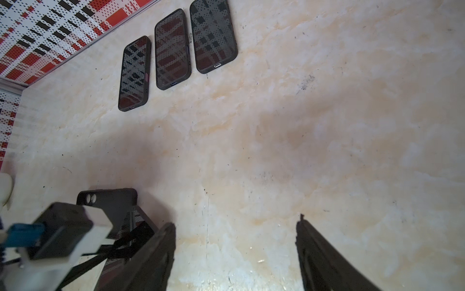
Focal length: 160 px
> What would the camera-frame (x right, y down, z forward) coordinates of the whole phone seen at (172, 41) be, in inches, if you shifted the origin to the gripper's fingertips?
(-4.7, -9.0, 8.5)
